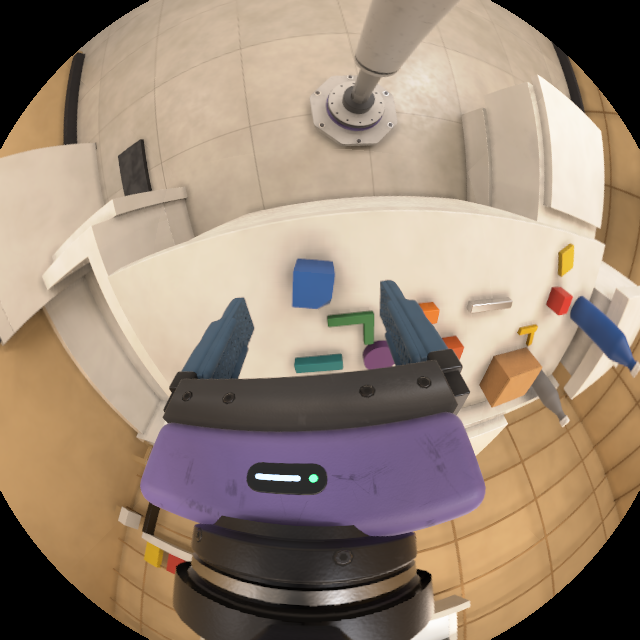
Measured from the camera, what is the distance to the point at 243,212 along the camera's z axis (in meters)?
0.887

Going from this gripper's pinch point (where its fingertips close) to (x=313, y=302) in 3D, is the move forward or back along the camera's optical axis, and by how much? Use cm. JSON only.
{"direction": "forward", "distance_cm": 6.9}

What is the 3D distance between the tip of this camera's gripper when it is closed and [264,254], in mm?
117

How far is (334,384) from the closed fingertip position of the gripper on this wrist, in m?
0.095

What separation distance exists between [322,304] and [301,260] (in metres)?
0.054

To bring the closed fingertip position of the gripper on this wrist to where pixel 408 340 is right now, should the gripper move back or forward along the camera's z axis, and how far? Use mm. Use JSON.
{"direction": "back", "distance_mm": 62}

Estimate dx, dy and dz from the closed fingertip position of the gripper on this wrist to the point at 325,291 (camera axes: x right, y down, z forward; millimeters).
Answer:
(10, -18, 62)

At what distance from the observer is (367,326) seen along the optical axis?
0.276 meters

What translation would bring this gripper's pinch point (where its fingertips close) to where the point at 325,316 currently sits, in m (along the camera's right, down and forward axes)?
(0.012, 0.006, 0.126)

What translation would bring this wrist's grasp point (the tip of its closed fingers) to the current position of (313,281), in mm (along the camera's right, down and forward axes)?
(-1, -27, 56)

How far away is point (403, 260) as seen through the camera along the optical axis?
0.772 ft

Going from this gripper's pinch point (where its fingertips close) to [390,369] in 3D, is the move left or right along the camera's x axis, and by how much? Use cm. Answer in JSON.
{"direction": "right", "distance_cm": 2.7}

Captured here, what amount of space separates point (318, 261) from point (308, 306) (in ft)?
0.169

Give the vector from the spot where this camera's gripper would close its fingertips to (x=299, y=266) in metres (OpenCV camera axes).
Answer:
(-0.016, -0.043, 0.061)

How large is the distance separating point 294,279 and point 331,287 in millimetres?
37

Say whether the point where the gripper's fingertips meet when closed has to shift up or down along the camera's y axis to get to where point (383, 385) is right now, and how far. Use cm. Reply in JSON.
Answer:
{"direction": "down", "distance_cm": 3.0}

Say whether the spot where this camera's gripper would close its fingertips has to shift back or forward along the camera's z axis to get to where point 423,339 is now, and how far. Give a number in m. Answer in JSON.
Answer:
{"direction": "back", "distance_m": 0.066}

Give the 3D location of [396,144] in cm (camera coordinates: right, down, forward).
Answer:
(33.7, -77.2, 70.2)

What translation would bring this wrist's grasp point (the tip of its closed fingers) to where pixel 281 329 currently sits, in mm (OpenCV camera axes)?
(-47, 23, 138)

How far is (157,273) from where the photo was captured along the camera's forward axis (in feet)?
0.785
